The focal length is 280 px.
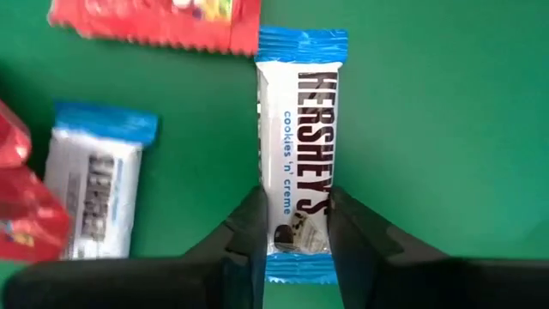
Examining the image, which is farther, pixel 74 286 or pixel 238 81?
pixel 238 81

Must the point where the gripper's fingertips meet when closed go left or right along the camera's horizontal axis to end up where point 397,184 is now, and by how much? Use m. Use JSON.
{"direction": "right", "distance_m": 0.039}

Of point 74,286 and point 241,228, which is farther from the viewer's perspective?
point 241,228

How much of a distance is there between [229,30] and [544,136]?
128 millimetres

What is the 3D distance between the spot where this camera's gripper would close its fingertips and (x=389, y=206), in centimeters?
3.6

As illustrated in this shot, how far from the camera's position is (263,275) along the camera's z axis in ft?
0.253

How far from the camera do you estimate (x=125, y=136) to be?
0.319ft

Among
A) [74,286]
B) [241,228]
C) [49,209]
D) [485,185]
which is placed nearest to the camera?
[74,286]

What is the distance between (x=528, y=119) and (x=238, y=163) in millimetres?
115

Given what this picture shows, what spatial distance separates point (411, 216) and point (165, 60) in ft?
0.367

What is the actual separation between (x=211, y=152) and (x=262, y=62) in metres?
0.038

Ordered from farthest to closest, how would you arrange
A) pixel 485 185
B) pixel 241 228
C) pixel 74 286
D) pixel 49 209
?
1. pixel 485 185
2. pixel 49 209
3. pixel 241 228
4. pixel 74 286

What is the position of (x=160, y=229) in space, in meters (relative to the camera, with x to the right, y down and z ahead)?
(-0.044, 0.030, 0.109)

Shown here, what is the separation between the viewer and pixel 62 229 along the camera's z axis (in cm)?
9.4

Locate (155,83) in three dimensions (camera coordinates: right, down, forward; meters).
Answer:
(-0.042, -0.025, 0.100)

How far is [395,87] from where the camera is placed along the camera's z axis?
0.104 metres

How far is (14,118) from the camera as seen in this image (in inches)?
3.31

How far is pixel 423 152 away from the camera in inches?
4.27

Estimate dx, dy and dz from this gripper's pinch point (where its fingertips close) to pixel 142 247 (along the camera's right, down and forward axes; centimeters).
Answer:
(-6.2, 1.9, 0.0)

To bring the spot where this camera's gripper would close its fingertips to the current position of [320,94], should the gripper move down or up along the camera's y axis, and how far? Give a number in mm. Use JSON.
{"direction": "up", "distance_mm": 38}

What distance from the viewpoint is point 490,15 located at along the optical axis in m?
0.102

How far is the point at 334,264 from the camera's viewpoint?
0.330 feet

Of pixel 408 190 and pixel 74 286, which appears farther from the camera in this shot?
pixel 408 190

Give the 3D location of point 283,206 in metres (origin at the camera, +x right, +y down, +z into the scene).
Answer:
(0.004, 0.018, 0.096)

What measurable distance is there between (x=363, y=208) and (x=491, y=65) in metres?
0.078

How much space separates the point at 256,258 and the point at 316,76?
0.193 feet

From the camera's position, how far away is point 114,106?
101mm
